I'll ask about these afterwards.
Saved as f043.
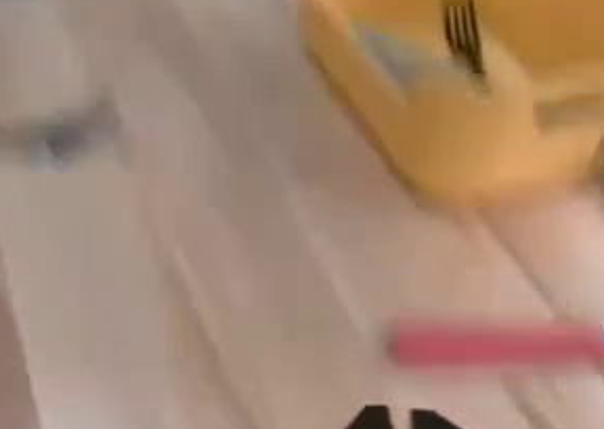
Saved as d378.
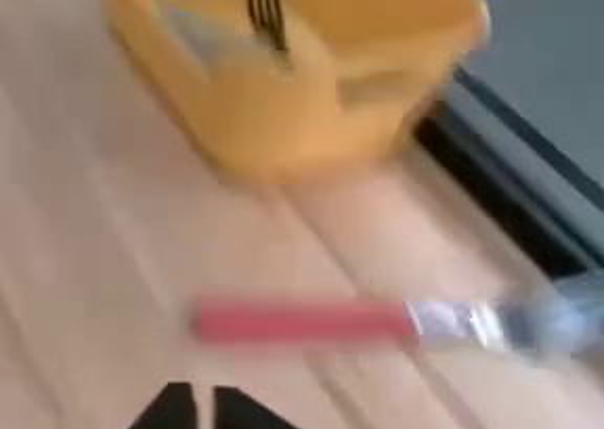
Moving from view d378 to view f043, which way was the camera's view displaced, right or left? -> Left.
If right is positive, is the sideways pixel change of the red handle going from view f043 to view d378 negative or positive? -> Negative.
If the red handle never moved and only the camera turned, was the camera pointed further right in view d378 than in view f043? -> Yes.
